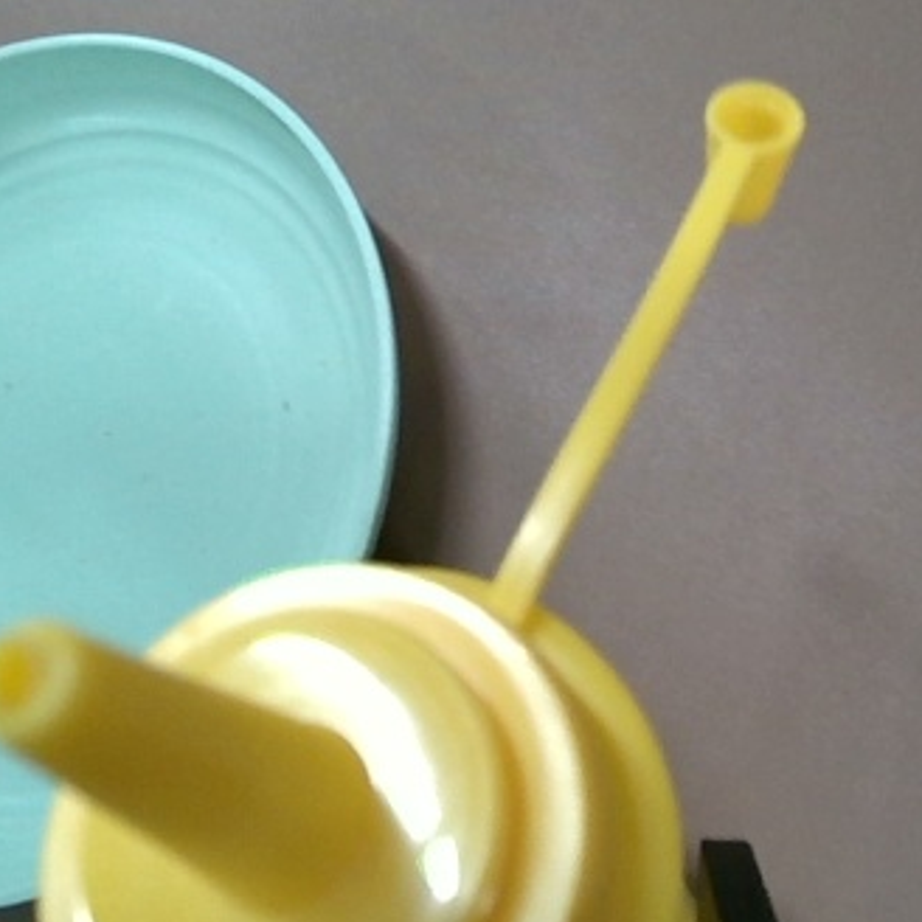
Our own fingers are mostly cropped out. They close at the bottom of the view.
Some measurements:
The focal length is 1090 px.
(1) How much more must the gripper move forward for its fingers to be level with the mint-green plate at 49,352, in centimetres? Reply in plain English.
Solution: In the pointing direction, the distance still to close between the jaws and the mint-green plate at 49,352 is 11.4 cm.
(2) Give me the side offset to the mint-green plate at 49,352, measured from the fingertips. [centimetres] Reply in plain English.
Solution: The horizontal offset in the image from the tool tip to the mint-green plate at 49,352 is 11.8 cm to the left.
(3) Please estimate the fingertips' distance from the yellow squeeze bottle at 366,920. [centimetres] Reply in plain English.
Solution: Right now, the yellow squeeze bottle at 366,920 is 8.0 cm from the gripper tips.
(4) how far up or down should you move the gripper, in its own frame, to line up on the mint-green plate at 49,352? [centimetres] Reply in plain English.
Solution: The up/down move of the end effector in its own frame that lines it up with the mint-green plate at 49,352 is 8.3 cm up.
